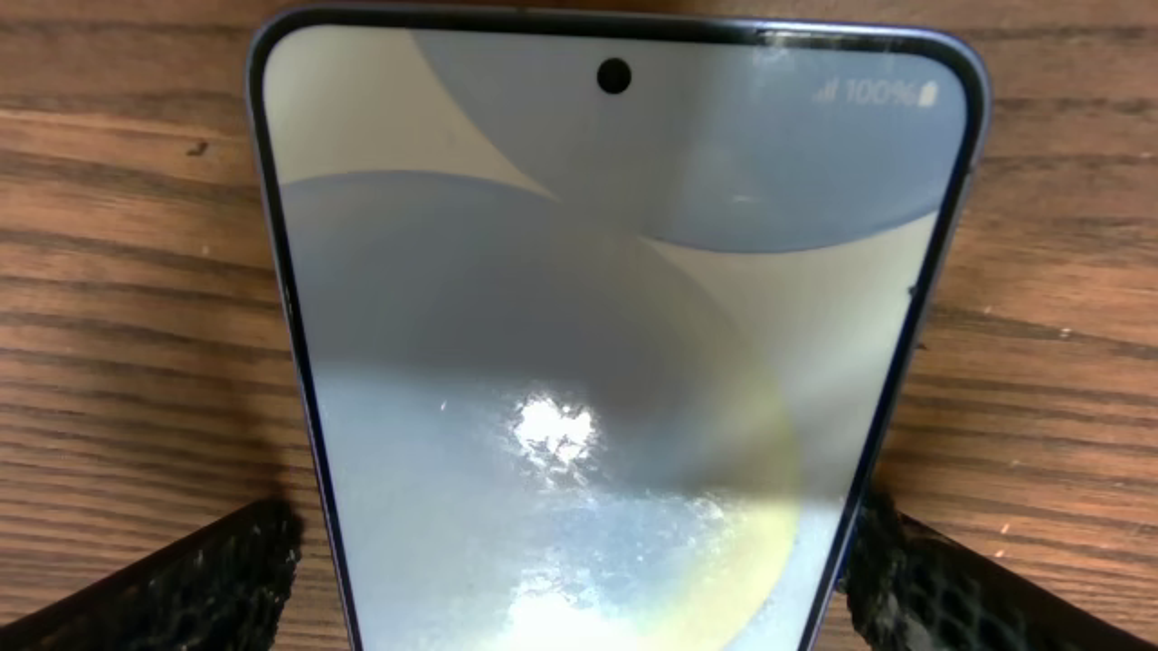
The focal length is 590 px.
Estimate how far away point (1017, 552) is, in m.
0.10
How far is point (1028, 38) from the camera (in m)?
0.06
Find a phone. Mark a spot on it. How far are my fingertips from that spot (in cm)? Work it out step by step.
Where the fingertips would meet: pixel (573, 535), depth ≈ 9.5 cm
Phone: pixel (612, 208), depth ≈ 6.9 cm
Ahead = object depth - fingertip depth = 6.9 - 9.5 = -2.6 cm
Right of the fingertips ≈ 0.5 cm
Down from the fingertips ≈ -4.8 cm
Distance = sqrt(ahead^2 + right^2 + down^2) = sqrt((-2.6)^2 + 0.5^2 + (-4.8)^2) = 5.5 cm
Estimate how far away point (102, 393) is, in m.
0.09
